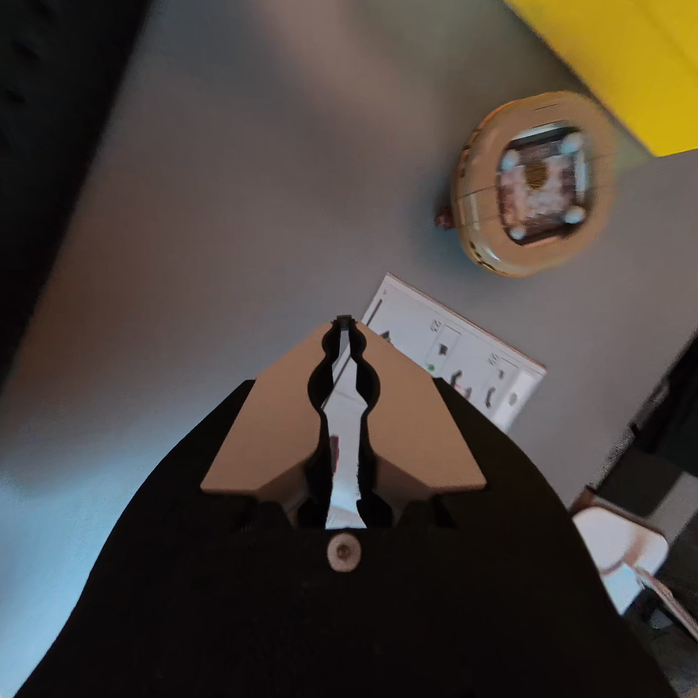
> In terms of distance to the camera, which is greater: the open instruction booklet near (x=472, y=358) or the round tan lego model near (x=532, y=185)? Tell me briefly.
The open instruction booklet is farther.
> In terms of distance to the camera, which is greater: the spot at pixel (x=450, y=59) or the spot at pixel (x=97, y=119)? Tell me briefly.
The spot at pixel (x=450, y=59) is farther.
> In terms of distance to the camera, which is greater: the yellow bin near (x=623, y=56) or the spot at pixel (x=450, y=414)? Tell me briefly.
The yellow bin near (x=623, y=56) is farther.
